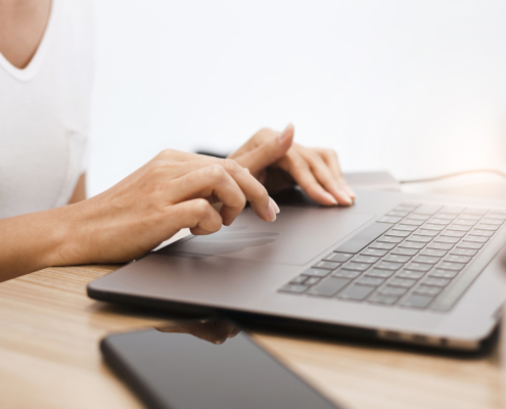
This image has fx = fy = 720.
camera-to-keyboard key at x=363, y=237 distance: 600 mm
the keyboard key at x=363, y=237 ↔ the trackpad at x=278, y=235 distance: 75 mm
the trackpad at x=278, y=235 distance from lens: 626 mm
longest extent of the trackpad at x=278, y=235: 191 mm
